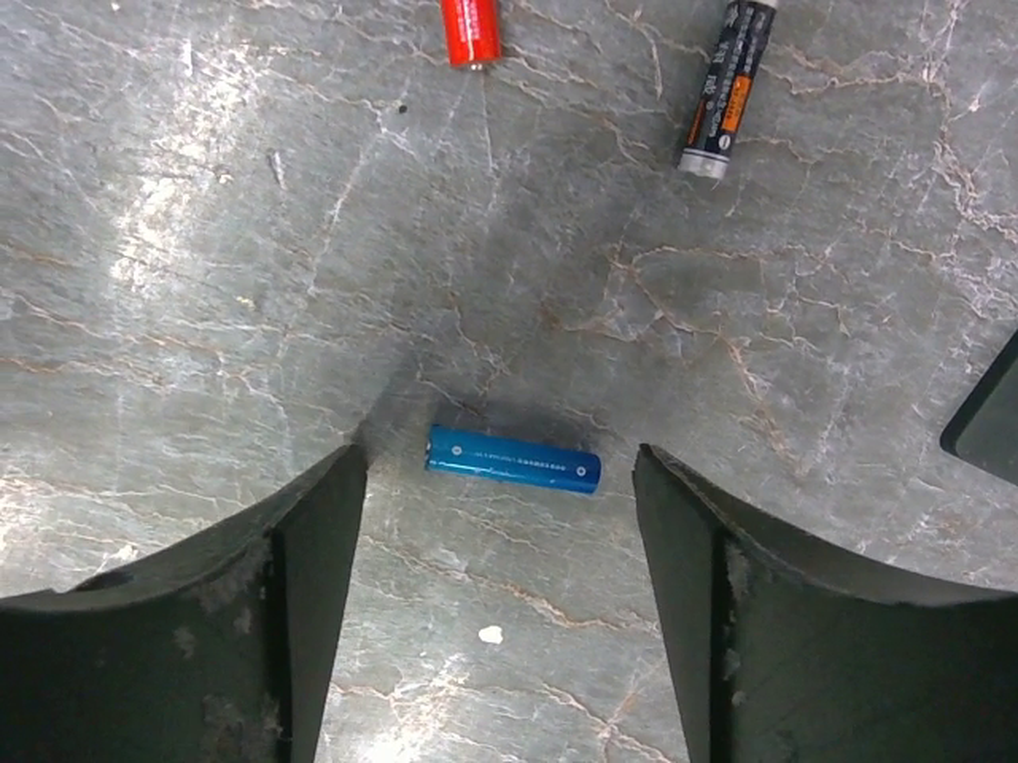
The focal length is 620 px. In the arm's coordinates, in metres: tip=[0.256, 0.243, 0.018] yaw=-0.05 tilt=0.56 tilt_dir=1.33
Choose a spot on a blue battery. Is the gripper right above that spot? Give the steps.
Blue battery: at (503, 460)
Going straight down, the gripper lands at: (496, 458)
Gap right in the picture: about 0.002 m
Gap up in the picture: about 0.000 m
Picture right, in the arm's axes = (cos(yaw), sin(yaw)) = (cos(-0.05), sin(-0.05)) = (0.999, -0.050)
Picture up, in the arm's axes = (-sin(yaw), cos(yaw)) = (0.050, 0.999)
Move = gap right * picture right + gap up * picture up = 0.002 * (0.999, -0.050) + 0.000 * (0.050, 0.999) = (0.002, 0.000) m
Goal = tip + move = (0.256, 0.243) + (0.002, 0.000) = (0.258, 0.243) m
Length of the move = sqrt(0.002^2 + 0.000^2) = 0.002 m
Lined up (within 0.02 m)? 0.002 < 0.02, so yes
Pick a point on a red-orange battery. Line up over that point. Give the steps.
Red-orange battery: at (479, 32)
Going straight down, the gripper lands at: (496, 458)
Gap right in the picture: about -0.003 m
Gap up in the picture: about 0.090 m
Picture right, in the arm's axes = (cos(yaw), sin(yaw)) = (cos(-0.05), sin(-0.05)) = (0.999, -0.050)
Picture up, in the arm's axes = (-sin(yaw), cos(yaw)) = (0.050, 0.999)
Move = gap right * picture right + gap up * picture up = -0.003 * (0.999, -0.050) + 0.090 * (0.050, 0.999) = (0.002, 0.090) m
Goal = tip + move = (0.256, 0.243) + (0.002, 0.090) = (0.258, 0.333) m
Length of the move = sqrt(0.002^2 + 0.090^2) = 0.090 m
Already lined up (within 0.02 m)? 0.090 >= 0.02, so no
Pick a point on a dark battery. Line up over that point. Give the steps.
Dark battery: at (737, 56)
Going straight down, the gripper lands at: (496, 458)
Gap right in the picture: about 0.049 m
Gap up in the picture: about 0.087 m
Picture right, in the arm's axes = (cos(yaw), sin(yaw)) = (cos(-0.05), sin(-0.05)) = (0.999, -0.050)
Picture up, in the arm's axes = (-sin(yaw), cos(yaw)) = (0.050, 0.999)
Move = gap right * picture right + gap up * picture up = 0.049 * (0.999, -0.050) + 0.087 * (0.050, 0.999) = (0.053, 0.084) m
Goal = tip + move = (0.256, 0.243) + (0.053, 0.084) = (0.309, 0.327) m
Length of the move = sqrt(0.053^2 + 0.084^2) = 0.099 m
Already lined up (within 0.02 m)? 0.099 >= 0.02, so no
